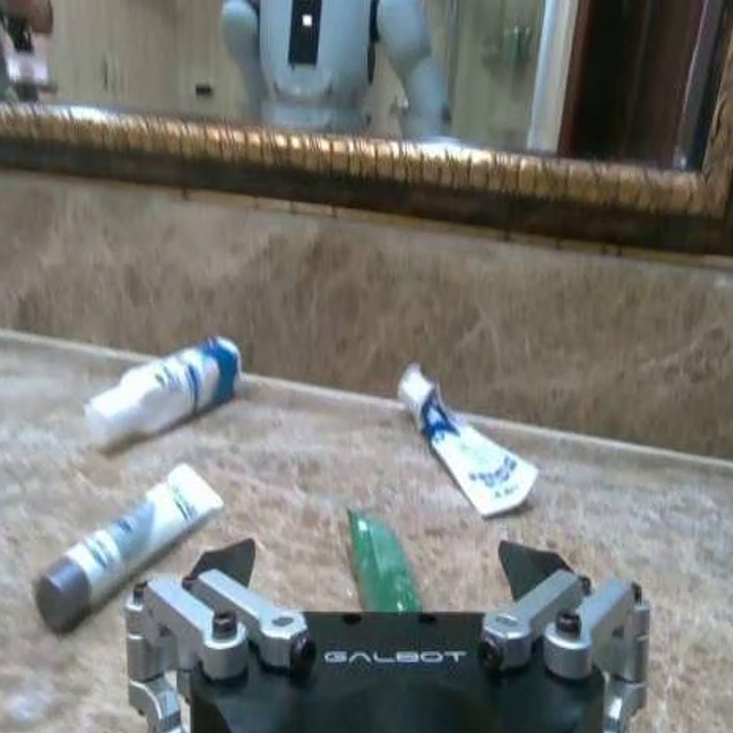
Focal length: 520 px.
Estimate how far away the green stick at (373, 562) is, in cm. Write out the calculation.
True size ≈ 2.9 cm
Opposite edges: (351, 568), (405, 555)
Apparent size = sqrt((405 - 351)^2 + (568 - 555)^2) = 56 px
Distance from the camera = focal length * true size / apparent size = 520 * 2.9 / 56 = 26.9 cm
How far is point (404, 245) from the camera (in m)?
0.460
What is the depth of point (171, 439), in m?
0.398
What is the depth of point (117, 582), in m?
0.258
